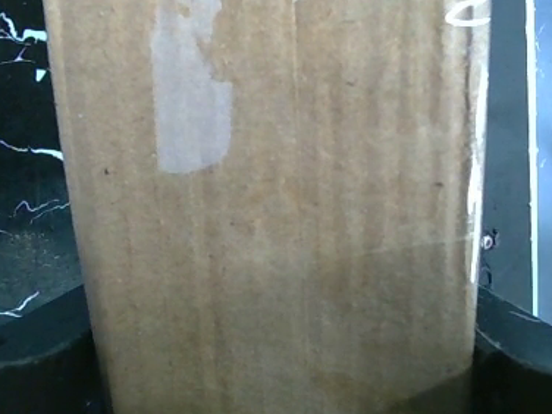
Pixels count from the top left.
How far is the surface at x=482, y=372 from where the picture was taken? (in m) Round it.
0.08 meters.
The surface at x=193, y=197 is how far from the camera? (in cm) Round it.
7 centimeters.
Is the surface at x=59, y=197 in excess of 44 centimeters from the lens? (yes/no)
No.
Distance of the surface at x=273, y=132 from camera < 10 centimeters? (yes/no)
Yes.
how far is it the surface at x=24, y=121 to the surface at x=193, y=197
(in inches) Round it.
7 inches.
